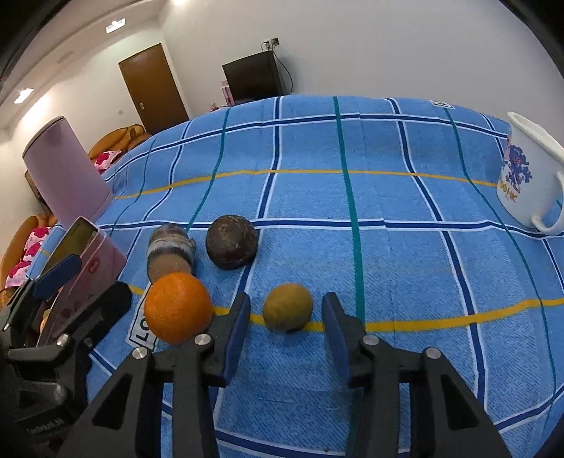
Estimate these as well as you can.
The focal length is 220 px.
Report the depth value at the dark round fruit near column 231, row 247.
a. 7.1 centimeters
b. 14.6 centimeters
b. 14.6 centimeters
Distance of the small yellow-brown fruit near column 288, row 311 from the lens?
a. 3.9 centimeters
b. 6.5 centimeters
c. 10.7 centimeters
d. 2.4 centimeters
c. 10.7 centimeters
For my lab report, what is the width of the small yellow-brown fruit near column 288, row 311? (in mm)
27 millimeters
